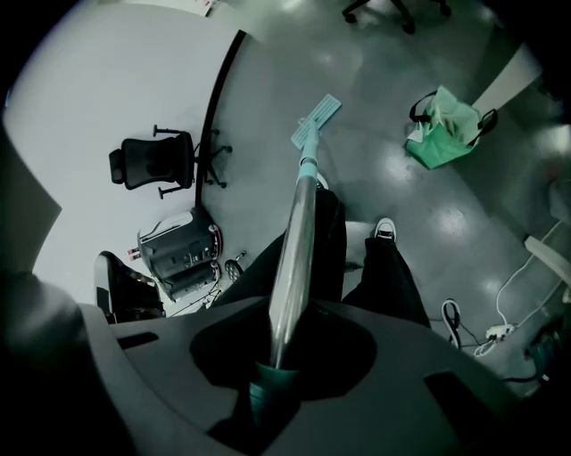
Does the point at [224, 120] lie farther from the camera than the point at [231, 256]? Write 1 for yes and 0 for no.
0
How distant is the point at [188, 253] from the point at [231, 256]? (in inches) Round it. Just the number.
23
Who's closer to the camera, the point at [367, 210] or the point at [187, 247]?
point at [367, 210]
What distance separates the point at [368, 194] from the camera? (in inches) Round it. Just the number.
25
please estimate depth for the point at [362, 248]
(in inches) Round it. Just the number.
28
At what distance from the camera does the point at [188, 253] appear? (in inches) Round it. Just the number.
60
